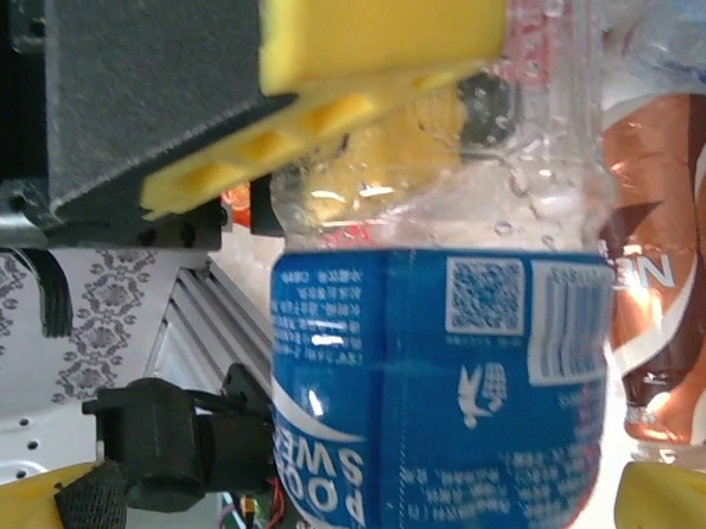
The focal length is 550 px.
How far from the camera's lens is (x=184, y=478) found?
1.255 ft

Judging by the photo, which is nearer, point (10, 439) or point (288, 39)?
point (288, 39)

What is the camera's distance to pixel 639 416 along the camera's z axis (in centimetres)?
21.5

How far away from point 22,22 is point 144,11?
2.8 cm

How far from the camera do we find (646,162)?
20.8 cm

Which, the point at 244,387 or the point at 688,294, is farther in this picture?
the point at 244,387

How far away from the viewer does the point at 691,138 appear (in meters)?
0.203

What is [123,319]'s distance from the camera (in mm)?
693

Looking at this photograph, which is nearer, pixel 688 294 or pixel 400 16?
pixel 400 16

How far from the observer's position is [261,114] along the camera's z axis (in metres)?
0.069

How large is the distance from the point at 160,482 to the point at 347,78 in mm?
372

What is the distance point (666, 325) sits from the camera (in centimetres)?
20.3

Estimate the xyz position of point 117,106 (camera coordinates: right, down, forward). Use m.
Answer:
(-0.030, -0.020, 0.071)

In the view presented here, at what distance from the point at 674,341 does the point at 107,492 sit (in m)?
0.199

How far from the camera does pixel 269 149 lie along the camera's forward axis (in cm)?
8.5

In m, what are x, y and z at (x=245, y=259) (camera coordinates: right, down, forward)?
(-0.112, -0.005, 0.580)

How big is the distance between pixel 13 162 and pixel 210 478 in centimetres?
37.2
